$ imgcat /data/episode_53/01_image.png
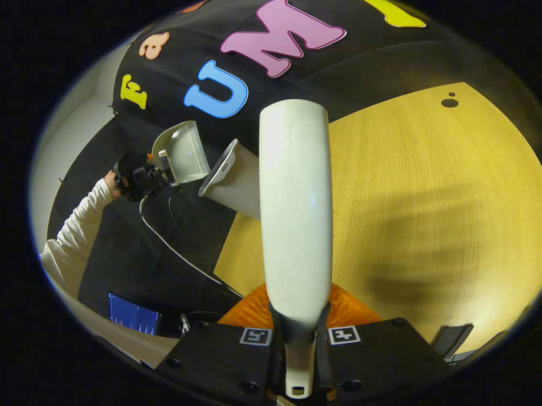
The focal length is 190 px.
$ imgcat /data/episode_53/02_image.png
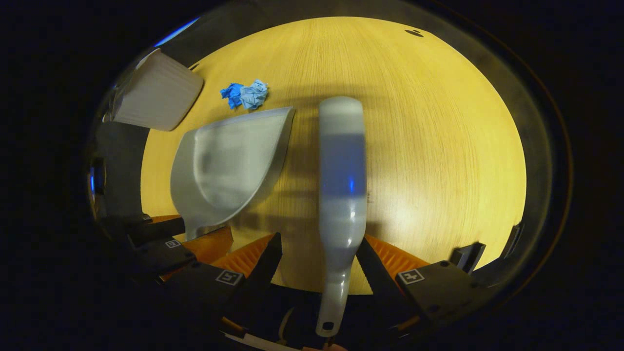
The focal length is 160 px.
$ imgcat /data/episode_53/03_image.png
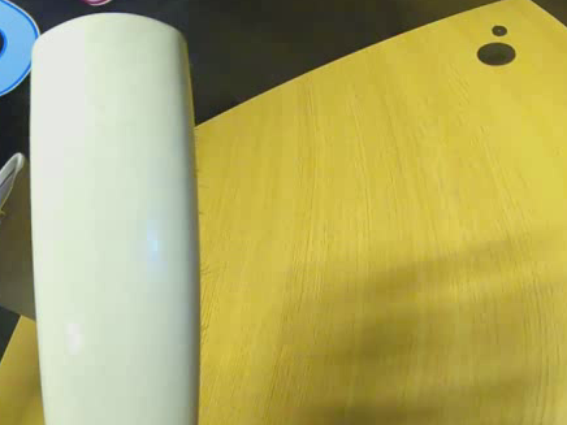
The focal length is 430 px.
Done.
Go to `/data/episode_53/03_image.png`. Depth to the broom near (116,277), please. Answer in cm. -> 7.6 cm
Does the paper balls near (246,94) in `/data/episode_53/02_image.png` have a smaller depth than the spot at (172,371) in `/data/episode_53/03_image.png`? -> no
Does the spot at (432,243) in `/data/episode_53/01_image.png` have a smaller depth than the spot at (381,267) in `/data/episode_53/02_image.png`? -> no
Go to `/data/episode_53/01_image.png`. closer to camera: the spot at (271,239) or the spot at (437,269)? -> the spot at (271,239)
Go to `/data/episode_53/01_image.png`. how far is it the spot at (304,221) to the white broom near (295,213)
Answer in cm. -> 0.5 cm
